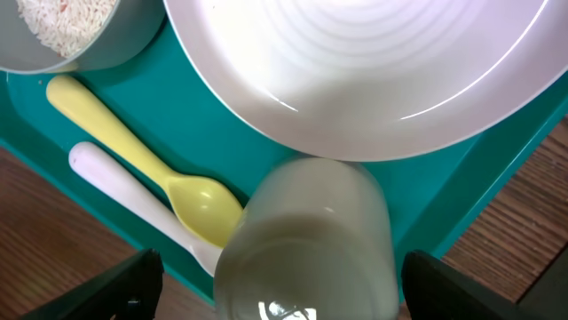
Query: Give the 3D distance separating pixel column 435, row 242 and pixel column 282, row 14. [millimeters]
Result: It's about 142mm.
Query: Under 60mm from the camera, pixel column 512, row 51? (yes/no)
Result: No.
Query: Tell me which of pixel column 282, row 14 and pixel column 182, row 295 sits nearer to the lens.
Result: I'd say pixel column 282, row 14.
